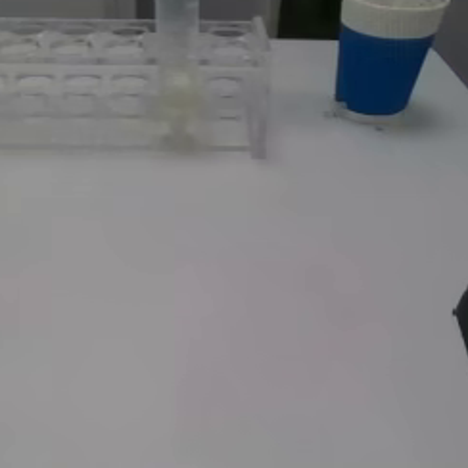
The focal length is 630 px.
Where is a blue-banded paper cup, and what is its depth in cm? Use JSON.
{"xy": [394, 8], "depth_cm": 43.3}
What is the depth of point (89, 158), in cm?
45.0
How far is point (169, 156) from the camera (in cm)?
45.2
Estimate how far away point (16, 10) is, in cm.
123.5
